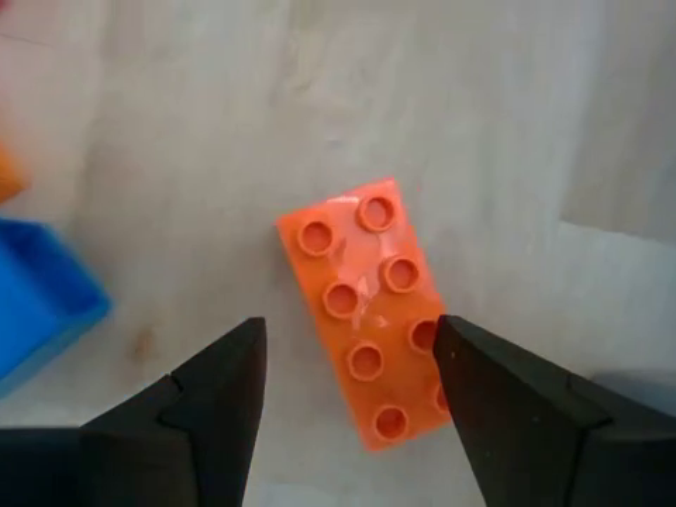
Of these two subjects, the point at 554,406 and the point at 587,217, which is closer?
the point at 554,406

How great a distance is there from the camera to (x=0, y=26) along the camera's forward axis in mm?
114

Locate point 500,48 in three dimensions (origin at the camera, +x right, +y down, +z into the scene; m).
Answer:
(0.048, -0.060, 0.137)

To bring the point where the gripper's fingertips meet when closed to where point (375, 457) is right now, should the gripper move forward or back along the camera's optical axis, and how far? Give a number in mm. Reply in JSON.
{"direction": "forward", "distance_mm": 20}

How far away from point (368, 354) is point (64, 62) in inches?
4.39

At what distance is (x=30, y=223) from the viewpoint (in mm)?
107

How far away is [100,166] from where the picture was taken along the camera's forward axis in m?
0.118

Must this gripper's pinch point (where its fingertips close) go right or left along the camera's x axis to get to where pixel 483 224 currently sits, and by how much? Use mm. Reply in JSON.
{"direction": "right", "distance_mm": 39}

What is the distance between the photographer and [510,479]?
76 millimetres

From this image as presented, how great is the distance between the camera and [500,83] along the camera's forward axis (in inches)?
5.39

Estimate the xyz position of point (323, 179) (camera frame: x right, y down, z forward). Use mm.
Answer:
(-4, -21, 128)

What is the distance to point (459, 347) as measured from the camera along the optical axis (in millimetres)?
93

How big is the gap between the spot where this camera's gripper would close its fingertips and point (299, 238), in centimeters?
2.6

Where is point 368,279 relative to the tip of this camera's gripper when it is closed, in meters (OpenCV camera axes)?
(0.005, -0.013, 0.005)

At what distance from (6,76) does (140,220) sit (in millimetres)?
52

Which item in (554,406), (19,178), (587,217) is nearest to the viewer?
(554,406)

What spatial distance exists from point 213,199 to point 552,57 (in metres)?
0.109

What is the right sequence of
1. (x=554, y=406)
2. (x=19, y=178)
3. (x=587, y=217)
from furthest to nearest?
(x=587, y=217)
(x=19, y=178)
(x=554, y=406)

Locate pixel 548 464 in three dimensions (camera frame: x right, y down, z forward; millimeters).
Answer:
(30, 30, 66)

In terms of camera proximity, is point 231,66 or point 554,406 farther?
point 231,66

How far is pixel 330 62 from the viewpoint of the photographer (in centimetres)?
12.9

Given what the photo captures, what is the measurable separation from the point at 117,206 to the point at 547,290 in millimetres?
125

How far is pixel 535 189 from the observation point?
0.138 m

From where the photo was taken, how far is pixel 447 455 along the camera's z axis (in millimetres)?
133

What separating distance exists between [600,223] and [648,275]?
0.022 meters

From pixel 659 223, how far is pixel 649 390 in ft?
0.167

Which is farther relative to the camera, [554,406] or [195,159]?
[195,159]
